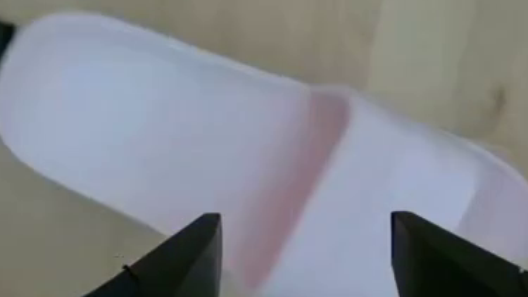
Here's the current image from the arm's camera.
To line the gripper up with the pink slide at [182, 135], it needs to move 0.043 m to the left.
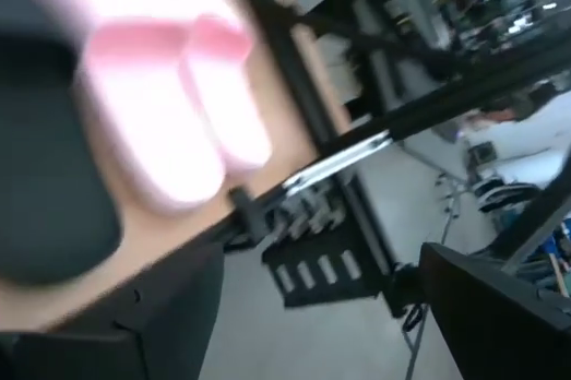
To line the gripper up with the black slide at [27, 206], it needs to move 0.156 m to the left.
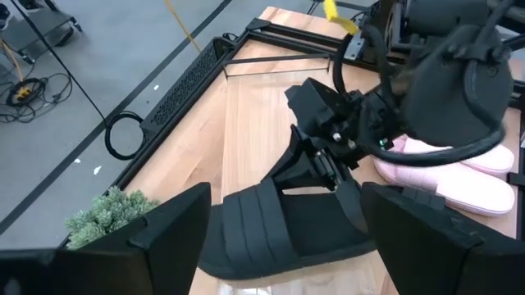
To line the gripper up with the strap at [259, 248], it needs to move 0.016 m to the left.
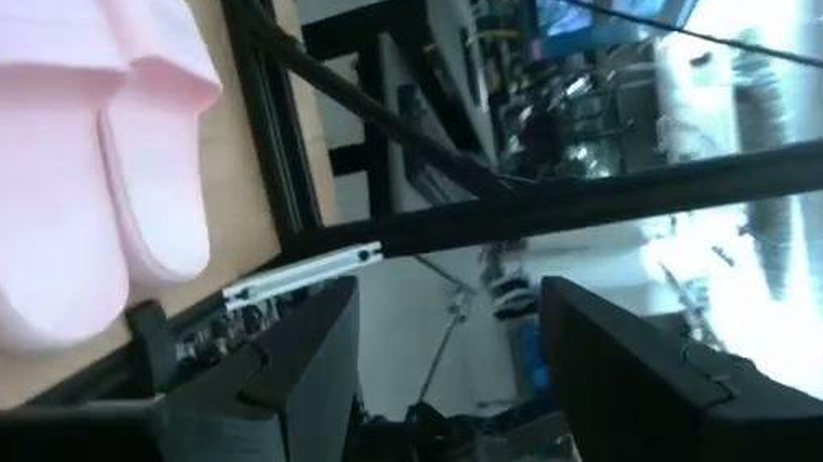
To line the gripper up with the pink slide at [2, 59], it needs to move 0.181 m to the left.
